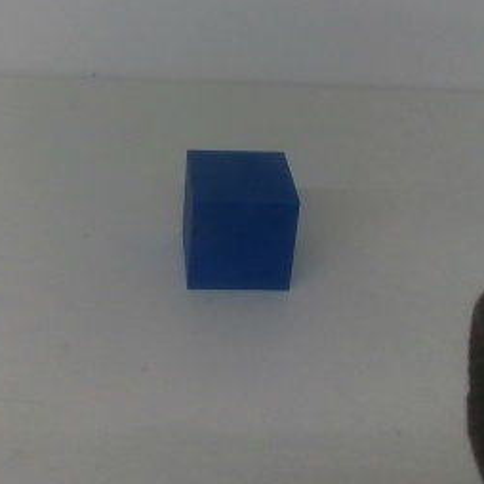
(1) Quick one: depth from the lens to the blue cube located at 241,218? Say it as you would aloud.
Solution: Thirty-nine centimetres
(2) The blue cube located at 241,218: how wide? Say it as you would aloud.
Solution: Five centimetres
